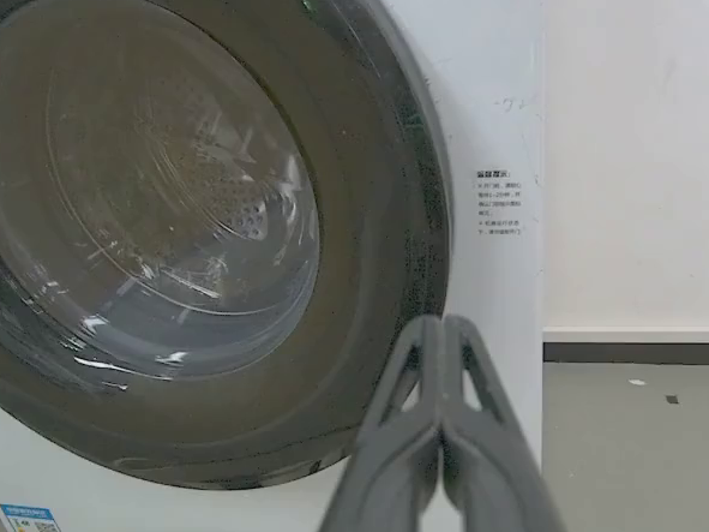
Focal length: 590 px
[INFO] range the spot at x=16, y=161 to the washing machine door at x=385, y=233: 33.5 centimeters.
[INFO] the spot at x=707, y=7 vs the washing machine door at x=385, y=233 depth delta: 34.0 centimeters.
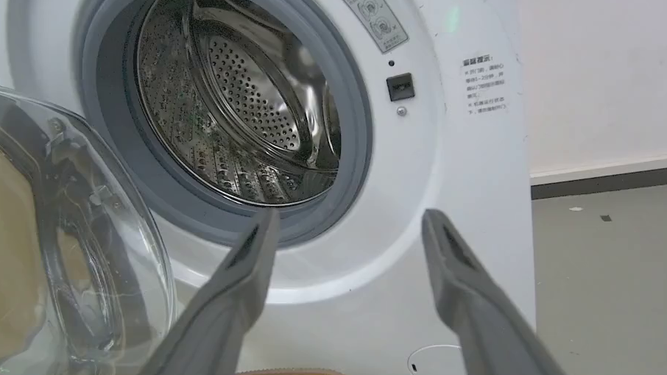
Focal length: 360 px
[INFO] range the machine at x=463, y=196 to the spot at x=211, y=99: 58.5 centimeters.
